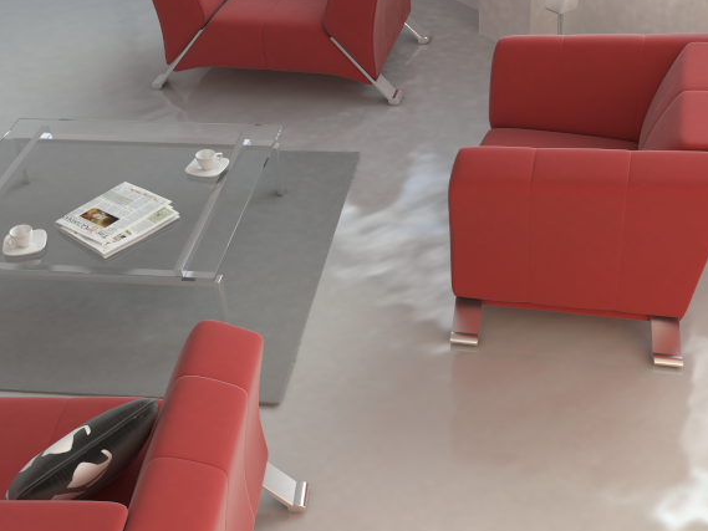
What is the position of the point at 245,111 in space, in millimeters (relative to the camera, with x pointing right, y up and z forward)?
(-523, 747, 5476)

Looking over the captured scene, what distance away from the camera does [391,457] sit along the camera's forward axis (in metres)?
3.48

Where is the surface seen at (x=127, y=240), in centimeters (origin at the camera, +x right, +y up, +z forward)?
(-81, 9, 402)

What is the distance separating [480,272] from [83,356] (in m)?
1.45

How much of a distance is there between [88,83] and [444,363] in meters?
2.90

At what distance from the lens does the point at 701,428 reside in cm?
348

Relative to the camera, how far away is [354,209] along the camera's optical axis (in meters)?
4.69

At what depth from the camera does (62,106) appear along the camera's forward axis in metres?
5.64

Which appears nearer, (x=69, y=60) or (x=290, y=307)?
(x=290, y=307)

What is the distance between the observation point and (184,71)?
5882 mm

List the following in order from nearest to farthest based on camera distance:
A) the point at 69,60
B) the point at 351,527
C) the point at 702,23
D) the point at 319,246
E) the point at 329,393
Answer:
the point at 351,527 → the point at 329,393 → the point at 319,246 → the point at 702,23 → the point at 69,60

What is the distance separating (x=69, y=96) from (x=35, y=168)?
1.28 m

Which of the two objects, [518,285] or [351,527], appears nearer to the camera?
[351,527]

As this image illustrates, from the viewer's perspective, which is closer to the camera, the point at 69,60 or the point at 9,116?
the point at 9,116

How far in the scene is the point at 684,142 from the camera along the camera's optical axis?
3.53m

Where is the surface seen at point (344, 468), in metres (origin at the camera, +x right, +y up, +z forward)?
(-0.03, -0.64, 3.46)

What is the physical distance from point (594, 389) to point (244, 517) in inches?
52.3

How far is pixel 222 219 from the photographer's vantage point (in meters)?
4.14

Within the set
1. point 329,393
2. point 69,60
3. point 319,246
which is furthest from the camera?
point 69,60

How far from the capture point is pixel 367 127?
5.27m

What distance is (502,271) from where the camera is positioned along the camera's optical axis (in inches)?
150

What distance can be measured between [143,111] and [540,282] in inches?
100

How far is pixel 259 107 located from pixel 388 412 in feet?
7.57
